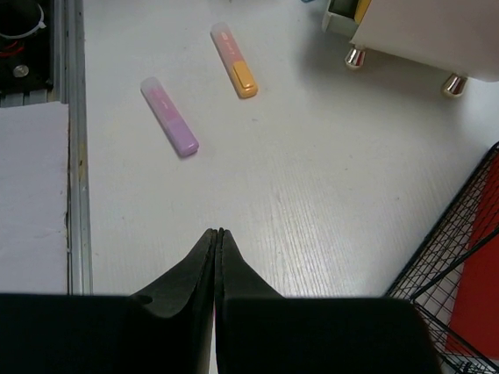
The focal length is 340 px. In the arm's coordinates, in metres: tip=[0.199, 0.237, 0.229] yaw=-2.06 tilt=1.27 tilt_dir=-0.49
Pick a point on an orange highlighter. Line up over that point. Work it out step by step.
Orange highlighter: at (245, 84)
Spot straight below the gripper: (222, 296)
Offset right in the image ≈ 0.023 m
Offset up in the image ≈ 0.248 m
Image right, in the arm's axes = (cos(yaw), sin(yaw)) = (cos(-2.06), sin(-2.06)) = (-0.470, -0.883)
Image up, in the arm's axes = (-sin(yaw), cos(yaw)) = (0.883, -0.470)
Move = offset right × image right + offset up × image up = 0.023 × (-0.470, -0.883) + 0.248 × (0.883, -0.470) = (0.208, -0.137) m
Goal = tip + move = (0.199, 0.237) + (0.208, -0.137) = (0.407, 0.100) m
Length of the move = √(0.208² + (-0.137)²) = 0.249 m
Lined up already (within 0.02 m)? 0.249 ≥ 0.02, so no
